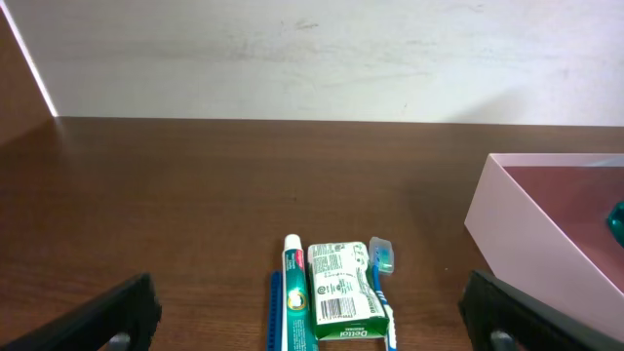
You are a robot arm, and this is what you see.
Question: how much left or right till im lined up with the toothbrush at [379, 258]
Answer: 2.6 in right

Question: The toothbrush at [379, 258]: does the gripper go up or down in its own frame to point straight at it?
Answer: down

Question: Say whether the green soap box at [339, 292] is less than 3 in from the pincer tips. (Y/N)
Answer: N

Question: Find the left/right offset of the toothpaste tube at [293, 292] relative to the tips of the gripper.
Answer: 0.6 in left

